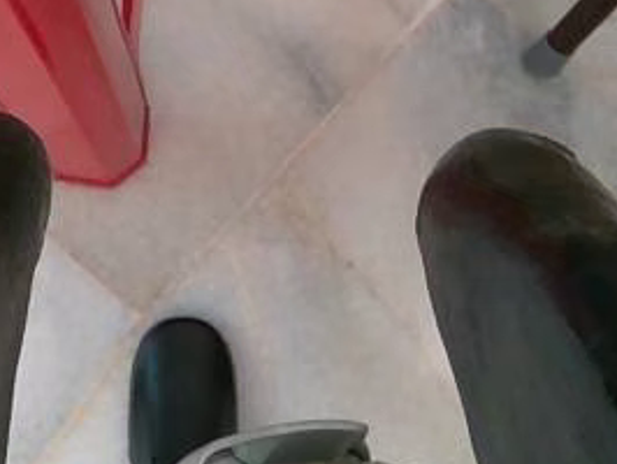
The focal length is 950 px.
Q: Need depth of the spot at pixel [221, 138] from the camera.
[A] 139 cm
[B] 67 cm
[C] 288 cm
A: B
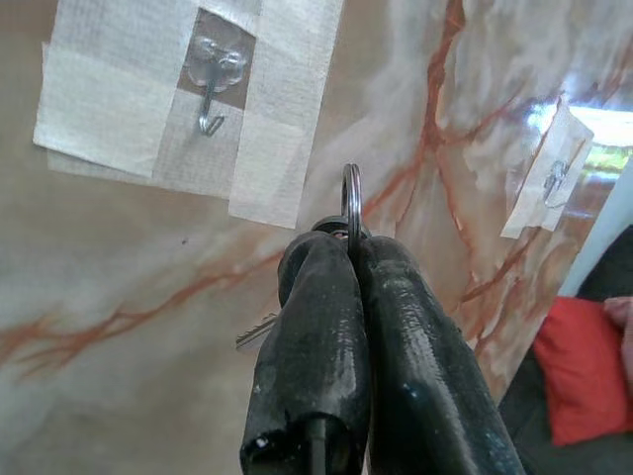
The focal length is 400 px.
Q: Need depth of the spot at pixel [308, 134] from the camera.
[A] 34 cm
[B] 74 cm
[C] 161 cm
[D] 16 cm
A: D
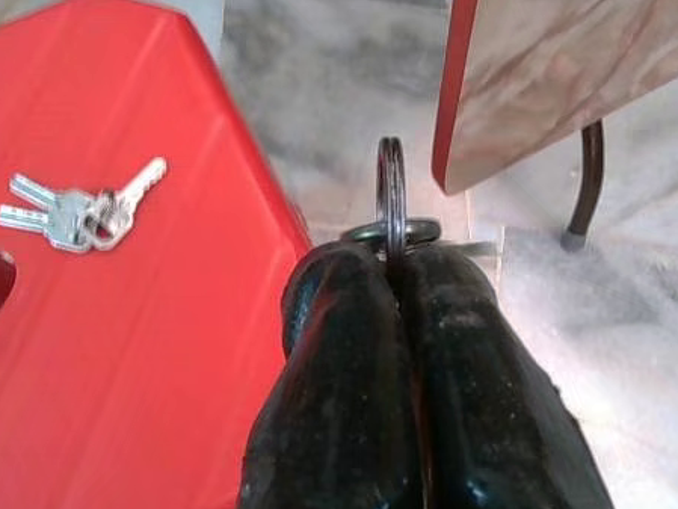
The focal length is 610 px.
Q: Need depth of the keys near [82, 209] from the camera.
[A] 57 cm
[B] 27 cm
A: B
